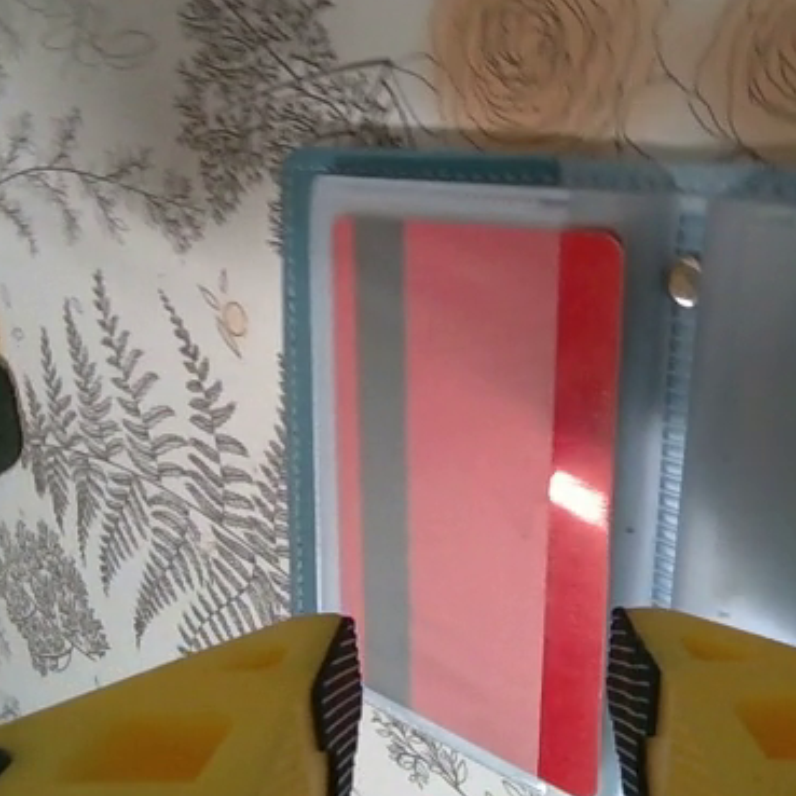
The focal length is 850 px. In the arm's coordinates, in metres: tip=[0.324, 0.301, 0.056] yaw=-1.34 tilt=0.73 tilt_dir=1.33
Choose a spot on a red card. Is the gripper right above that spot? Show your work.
Red card: at (475, 328)
Where the gripper would land: (611, 565)
Offset right in the picture ~ -0.021 m
Offset up in the picture ~ 0.032 m
Picture right, in the arm's axes = (cos(yaw), sin(yaw)) = (cos(-1.34), sin(-1.34)) = (0.229, -0.973)
Picture up, in the arm's axes = (-sin(yaw), cos(yaw)) = (0.973, 0.229)
Move = offset right * picture right + offset up * picture up = -0.021 * (0.229, -0.973) + 0.032 * (0.973, 0.229) = (0.026, 0.028) m
New position = tip + move = (0.324, 0.301) + (0.026, 0.028) = (0.350, 0.329) m
Length of the move = sqrt(0.026**2 + 0.028**2) = 0.038 m
Lined up (within 0.02 m)? 0.038 >= 0.02, so no
